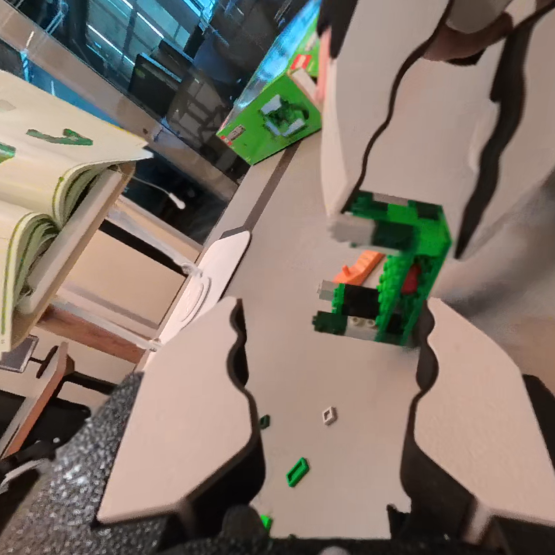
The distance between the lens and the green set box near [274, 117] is 0.523 meters.
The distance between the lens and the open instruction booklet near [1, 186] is 0.405 meters.
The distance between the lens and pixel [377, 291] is 0.168 meters.
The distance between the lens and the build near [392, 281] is 0.151 meters.
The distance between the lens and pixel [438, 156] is 0.248 meters.
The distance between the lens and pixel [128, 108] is 3.799 meters.
